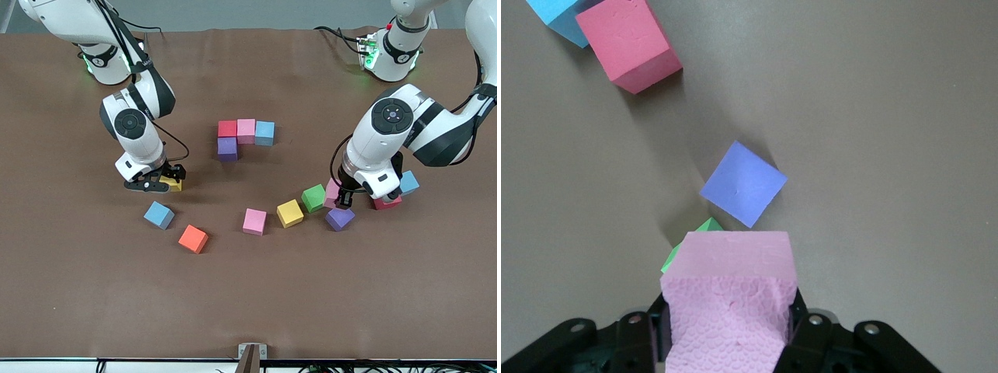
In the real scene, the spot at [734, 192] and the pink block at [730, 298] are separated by 16.9 centimeters, point to point.
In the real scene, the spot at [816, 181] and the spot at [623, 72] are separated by 22.2 centimeters, point to point.
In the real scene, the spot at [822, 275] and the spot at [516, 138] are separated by 37.4 centimeters, point to point.
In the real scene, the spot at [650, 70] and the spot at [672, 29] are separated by 6.4 centimeters, point to point.
